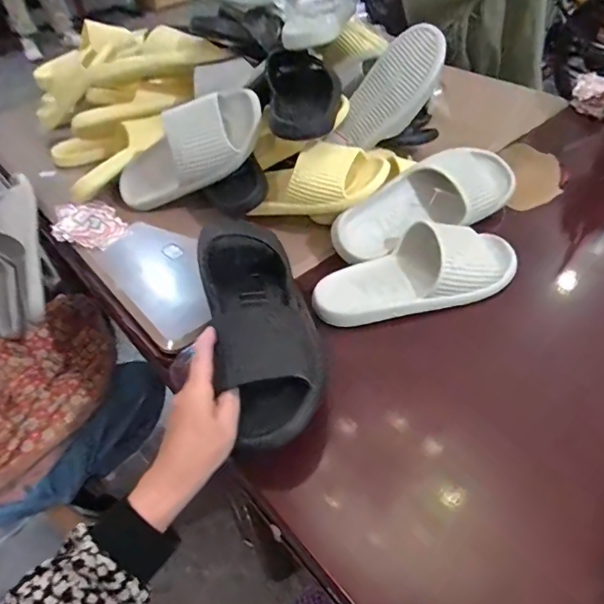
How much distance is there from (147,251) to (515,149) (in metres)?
0.666

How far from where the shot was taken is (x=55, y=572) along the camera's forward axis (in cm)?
35.1

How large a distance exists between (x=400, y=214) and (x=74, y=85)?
702 mm

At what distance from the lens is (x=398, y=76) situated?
28.68 inches

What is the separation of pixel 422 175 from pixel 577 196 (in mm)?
286

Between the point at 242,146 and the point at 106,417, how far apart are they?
0.541m

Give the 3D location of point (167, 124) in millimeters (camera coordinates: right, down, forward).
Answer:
(-212, -281, 746)

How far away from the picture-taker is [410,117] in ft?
2.386

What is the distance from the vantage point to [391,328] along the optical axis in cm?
58.9

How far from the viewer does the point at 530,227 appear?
712mm

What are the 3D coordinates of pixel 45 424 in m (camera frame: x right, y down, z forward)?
(-0.437, 0.209, 0.788)

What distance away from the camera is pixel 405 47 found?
716 mm

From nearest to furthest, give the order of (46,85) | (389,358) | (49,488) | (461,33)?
(389,358) < (49,488) < (46,85) < (461,33)

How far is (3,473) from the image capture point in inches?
29.29

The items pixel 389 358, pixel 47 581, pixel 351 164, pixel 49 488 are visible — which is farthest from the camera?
pixel 49 488

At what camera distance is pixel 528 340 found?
566 mm

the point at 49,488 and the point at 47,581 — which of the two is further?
the point at 49,488

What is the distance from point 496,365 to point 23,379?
0.794m

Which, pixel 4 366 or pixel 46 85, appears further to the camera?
pixel 46 85

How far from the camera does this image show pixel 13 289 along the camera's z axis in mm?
890

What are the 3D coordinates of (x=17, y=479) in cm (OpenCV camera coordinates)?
(-46.6, 29.1, 75.5)

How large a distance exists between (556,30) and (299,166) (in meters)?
2.373

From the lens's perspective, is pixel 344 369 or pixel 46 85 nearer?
pixel 344 369
